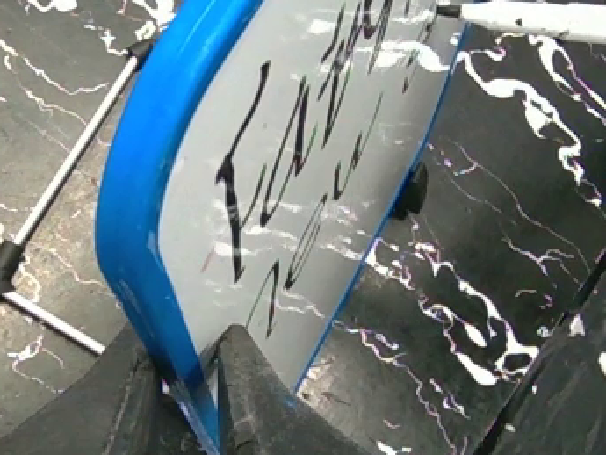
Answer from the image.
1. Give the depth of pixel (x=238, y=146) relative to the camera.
9.7 centimetres
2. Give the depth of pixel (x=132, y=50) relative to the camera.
39.0 centimetres
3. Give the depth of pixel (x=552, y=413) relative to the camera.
42.8 centimetres
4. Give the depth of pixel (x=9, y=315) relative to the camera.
33.6 centimetres
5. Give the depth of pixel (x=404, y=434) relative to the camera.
39.3 centimetres
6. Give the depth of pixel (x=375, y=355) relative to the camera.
39.7 centimetres
